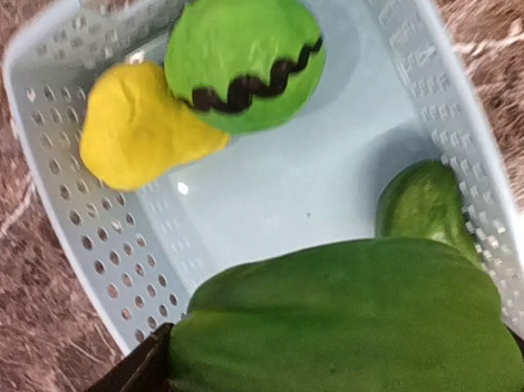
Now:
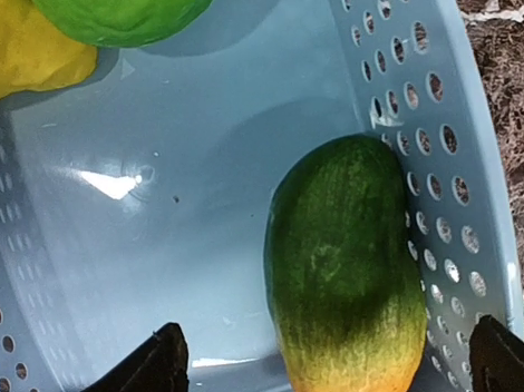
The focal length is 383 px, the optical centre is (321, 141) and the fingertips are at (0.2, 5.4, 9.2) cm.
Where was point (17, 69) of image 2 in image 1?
[182, 154]
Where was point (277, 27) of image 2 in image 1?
[358, 85]
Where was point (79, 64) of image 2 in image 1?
[221, 142]
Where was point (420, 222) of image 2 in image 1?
[472, 211]
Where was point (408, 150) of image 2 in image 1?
[458, 170]
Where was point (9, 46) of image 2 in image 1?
[173, 141]
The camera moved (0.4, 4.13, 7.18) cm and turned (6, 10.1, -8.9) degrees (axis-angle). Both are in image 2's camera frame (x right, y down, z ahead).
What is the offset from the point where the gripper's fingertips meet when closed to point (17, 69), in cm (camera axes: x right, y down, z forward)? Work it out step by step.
Same point in image 1: (182, 154)
Lens distortion: too large to triangulate
Estimated depth ≈ 11.3 cm
Right of the camera ≈ -11.7 cm
Down from the camera ≈ -2.8 cm
From the fingertips = (right, down, depth) - fingertips = (-11.7, -2.8, 11.3) - (0.2, 5.4, 9.2) = (-11.9, -8.2, 2.1) cm
Would the fingertips close on that exact spot? no
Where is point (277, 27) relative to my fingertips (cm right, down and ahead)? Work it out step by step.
Same point in image 1: (358, 85)
Lens distortion: small
Without the rotation = (358, 85) rotated by (-6, -10.1, 8.9) degrees = (296, 127)
Disparity in y = 127 - 27 = 100 px
Pixels from centre = 127 - 141 = -14 px
Depth = (focal length · move down - pixels from centre · move ahead) / disparity = (383 · 4.13 - (-14) · 7.18) / 100 = (1581.79 - (-100.52)) / 100 = 1682.31 / 100 = 16.8 cm
Right of the camera ≈ -2.0 cm
Down from the camera ≈ -5.2 cm
From the fingertips = (right, down, depth) - fingertips = (-2.0, -5.2, 16.8) - (0.2, 5.4, 9.2) = (-2.2, -10.6, 7.6) cm
Would the fingertips close on that exact spot? no
